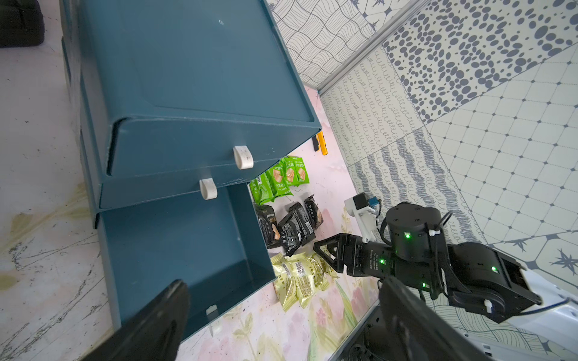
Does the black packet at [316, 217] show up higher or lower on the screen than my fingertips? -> In the photo, the black packet at [316, 217] appears higher than the fingertips.
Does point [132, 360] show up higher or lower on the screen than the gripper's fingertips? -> Point [132, 360] is lower in the camera image.
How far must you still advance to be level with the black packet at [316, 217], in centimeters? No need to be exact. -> 32 centimeters or so.
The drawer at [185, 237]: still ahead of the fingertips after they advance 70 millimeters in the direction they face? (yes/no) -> Yes.
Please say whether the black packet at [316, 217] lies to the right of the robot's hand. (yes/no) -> Yes.
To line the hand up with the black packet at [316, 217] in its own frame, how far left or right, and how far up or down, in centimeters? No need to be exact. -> It's 7 centimeters right and 21 centimeters down in the gripper's frame.
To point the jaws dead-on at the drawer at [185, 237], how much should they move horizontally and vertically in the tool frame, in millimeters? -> In the gripper's frame, pointing the fingers straight at the drawer at [185, 237] calls for a shift of 146 millimeters left and 122 millimeters down.
